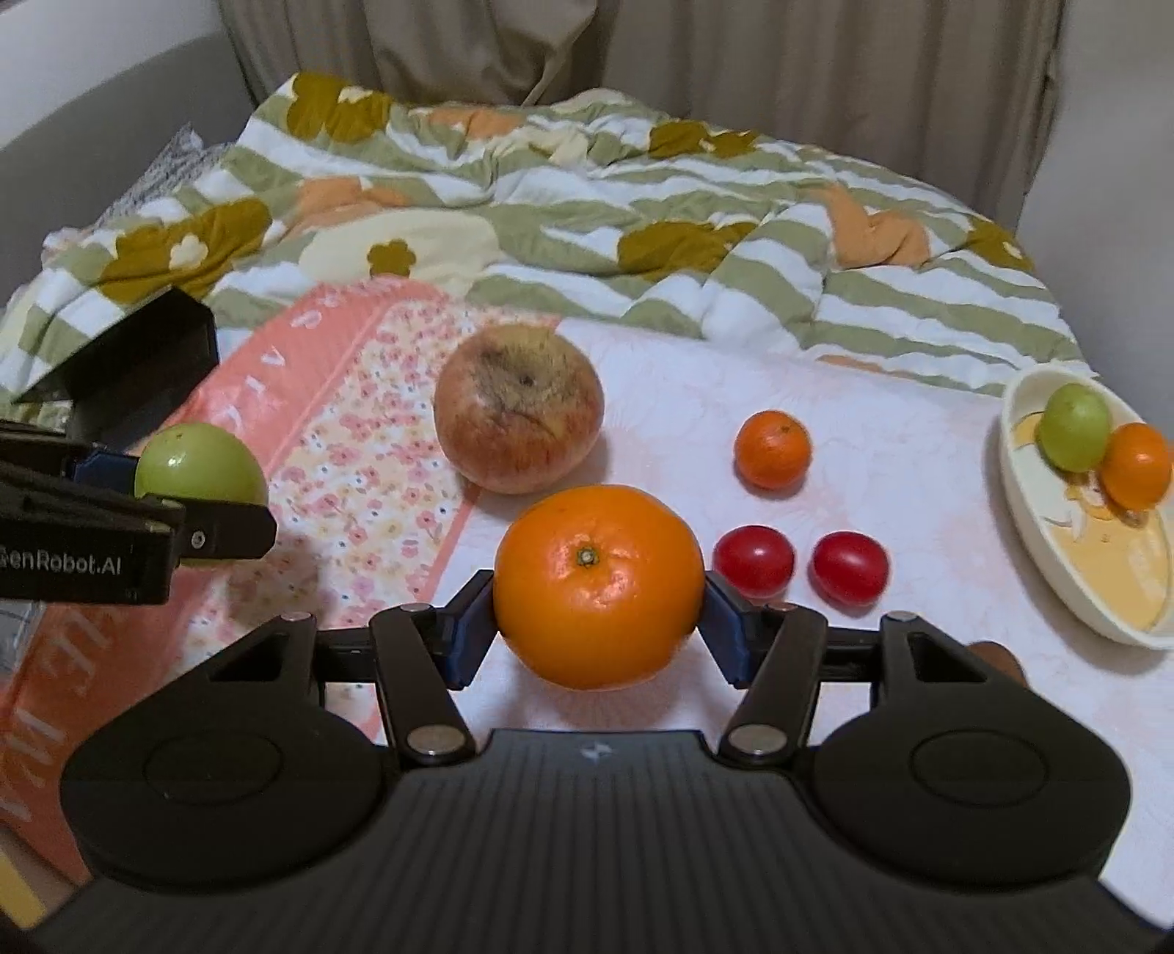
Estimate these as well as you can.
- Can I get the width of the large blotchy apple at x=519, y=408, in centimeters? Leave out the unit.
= 7.0
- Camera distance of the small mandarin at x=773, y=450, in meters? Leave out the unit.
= 0.232
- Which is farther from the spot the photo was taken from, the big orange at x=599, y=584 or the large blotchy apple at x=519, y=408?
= large blotchy apple
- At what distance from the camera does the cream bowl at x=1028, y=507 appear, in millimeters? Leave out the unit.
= 200
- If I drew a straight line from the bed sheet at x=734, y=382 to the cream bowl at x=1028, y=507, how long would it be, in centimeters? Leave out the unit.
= 17.2
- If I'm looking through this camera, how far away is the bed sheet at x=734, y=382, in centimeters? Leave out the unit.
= 29.2
